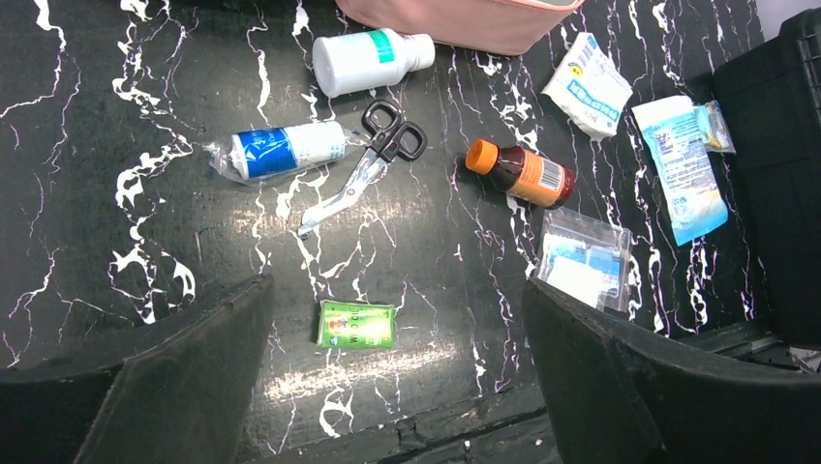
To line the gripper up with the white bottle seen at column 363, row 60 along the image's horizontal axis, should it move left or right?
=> left
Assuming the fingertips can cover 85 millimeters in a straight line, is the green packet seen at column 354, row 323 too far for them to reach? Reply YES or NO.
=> YES
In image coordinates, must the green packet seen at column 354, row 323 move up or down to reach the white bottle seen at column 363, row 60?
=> up
